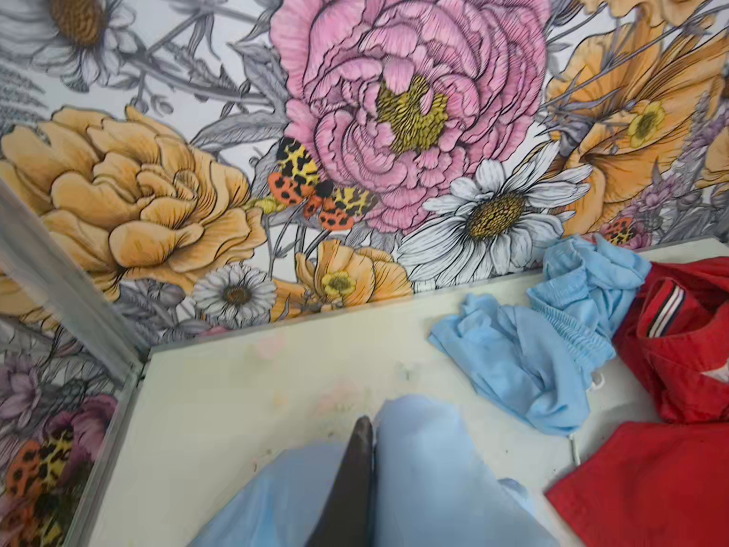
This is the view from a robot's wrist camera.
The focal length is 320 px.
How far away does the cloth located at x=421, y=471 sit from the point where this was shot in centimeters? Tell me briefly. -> Its depth is about 7.4 cm.
